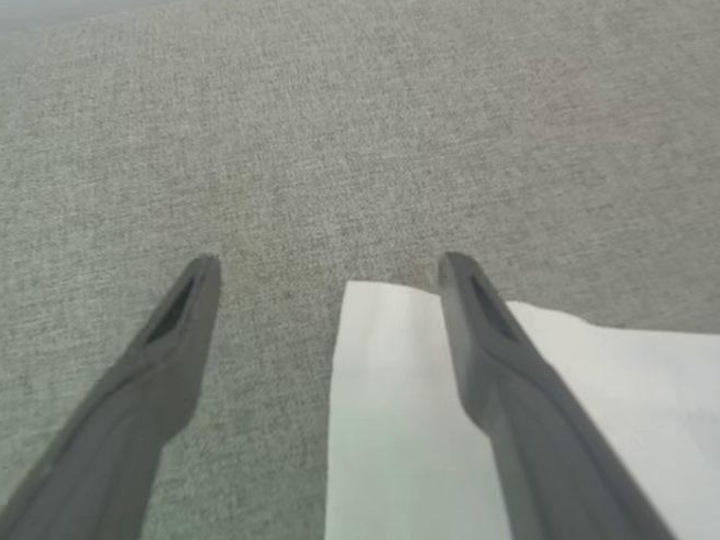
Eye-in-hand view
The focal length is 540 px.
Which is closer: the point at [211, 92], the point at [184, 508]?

The point at [184, 508]

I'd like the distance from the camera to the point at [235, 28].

~14.5 cm

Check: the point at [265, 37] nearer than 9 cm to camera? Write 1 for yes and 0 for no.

0

